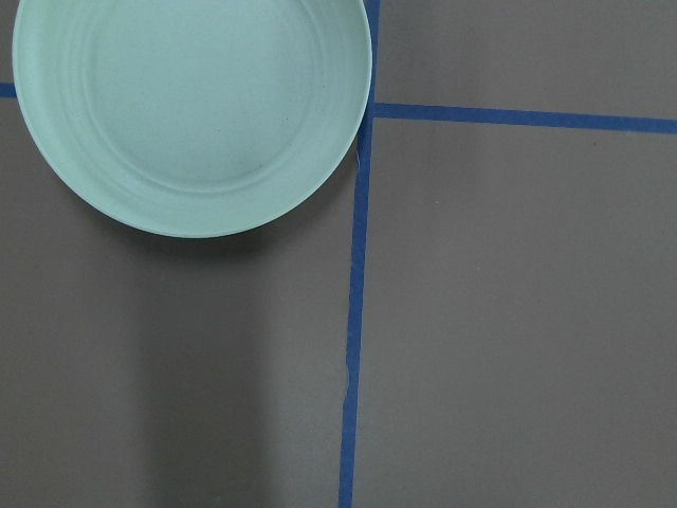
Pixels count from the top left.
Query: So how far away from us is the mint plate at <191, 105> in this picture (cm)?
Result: Roughly 33.7 centimeters
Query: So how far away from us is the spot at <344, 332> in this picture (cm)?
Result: Roughly 35.4 centimeters
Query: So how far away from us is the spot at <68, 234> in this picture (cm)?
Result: Roughly 34.3 centimeters
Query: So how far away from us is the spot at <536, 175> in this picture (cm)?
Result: Roughly 35.4 centimeters
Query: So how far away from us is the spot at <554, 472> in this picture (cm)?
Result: Roughly 36.4 centimeters
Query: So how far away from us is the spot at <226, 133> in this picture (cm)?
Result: Roughly 33.9 centimeters
